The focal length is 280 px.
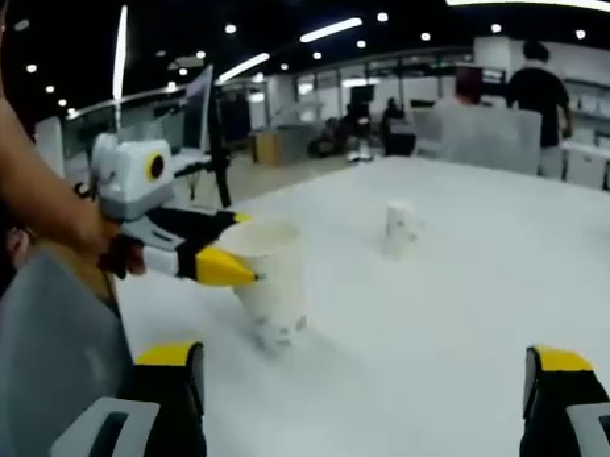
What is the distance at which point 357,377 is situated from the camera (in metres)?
0.230

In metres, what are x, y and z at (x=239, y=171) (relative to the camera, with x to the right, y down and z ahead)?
(-1.365, -1.132, 5.509)

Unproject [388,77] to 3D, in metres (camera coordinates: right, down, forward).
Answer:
(1.595, -3.160, 4.985)

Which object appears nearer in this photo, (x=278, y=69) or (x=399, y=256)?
(x=399, y=256)

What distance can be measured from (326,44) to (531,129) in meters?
5.607

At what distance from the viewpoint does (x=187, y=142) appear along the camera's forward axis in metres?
0.829

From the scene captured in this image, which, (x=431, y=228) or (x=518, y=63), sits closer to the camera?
(x=431, y=228)

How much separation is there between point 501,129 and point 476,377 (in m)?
1.054

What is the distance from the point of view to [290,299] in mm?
242

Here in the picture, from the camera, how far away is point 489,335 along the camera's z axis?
0.234 m

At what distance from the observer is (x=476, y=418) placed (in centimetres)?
15.6

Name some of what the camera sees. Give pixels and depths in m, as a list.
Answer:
- table (402, 227): 0.386 m

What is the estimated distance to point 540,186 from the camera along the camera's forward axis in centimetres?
65.7

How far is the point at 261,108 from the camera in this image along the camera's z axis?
18.514 feet

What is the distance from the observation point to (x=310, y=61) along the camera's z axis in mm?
5234

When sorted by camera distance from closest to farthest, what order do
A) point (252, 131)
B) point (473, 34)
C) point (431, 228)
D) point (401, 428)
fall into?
point (401, 428) → point (431, 228) → point (473, 34) → point (252, 131)

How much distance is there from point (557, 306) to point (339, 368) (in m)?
0.283

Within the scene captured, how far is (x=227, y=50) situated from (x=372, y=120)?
3.297m
